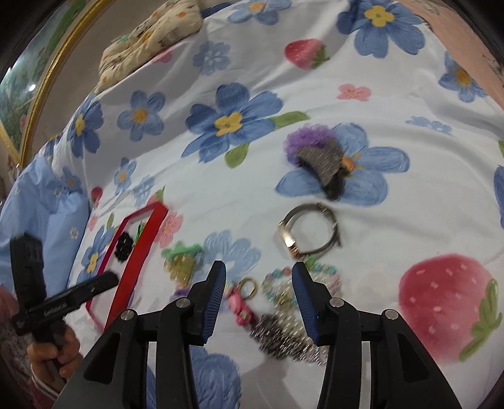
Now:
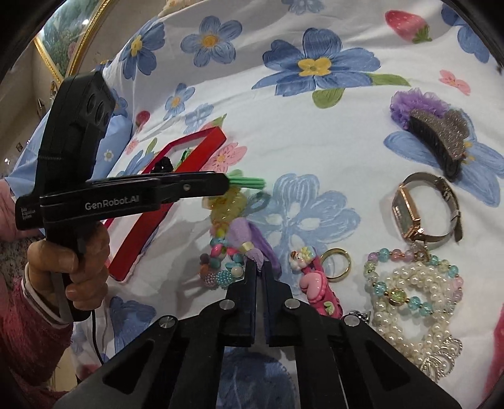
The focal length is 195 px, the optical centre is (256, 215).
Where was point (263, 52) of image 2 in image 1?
[186, 118]
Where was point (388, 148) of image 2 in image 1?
[278, 192]
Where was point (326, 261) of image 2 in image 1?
[243, 287]
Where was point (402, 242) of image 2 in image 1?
[291, 260]
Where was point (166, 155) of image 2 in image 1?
[125, 229]
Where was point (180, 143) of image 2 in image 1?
[133, 216]
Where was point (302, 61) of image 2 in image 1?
[218, 120]
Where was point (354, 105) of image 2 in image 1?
[257, 157]
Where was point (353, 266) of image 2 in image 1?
[259, 285]
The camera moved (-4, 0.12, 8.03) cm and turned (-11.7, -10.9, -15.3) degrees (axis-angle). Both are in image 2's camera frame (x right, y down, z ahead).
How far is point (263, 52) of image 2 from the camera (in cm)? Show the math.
Same point in image 1: (186, 118)
Lens distortion: too large to triangulate
Estimated depth: about 35.4 cm
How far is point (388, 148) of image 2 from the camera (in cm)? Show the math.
Same point in image 1: (278, 192)
Lens distortion: too large to triangulate
Estimated depth: about 15.0 cm
